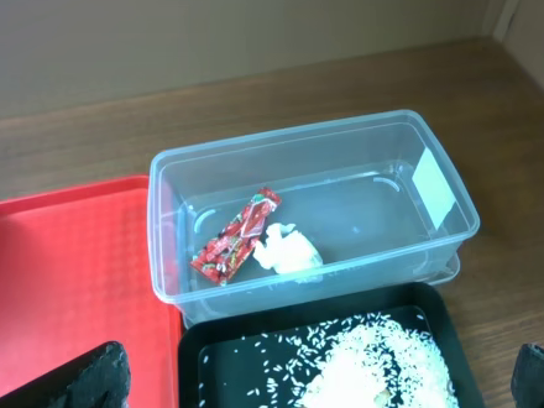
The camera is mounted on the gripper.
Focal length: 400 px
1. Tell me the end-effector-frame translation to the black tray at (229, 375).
Left by 0.093 m, down by 0.243 m, forward by 0.227 m.
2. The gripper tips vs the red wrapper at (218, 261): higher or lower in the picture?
Lower.
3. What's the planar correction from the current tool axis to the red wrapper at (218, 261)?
Left by 0.118 m, down by 0.166 m.
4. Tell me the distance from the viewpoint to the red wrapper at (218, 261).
Approximately 0.457 m.
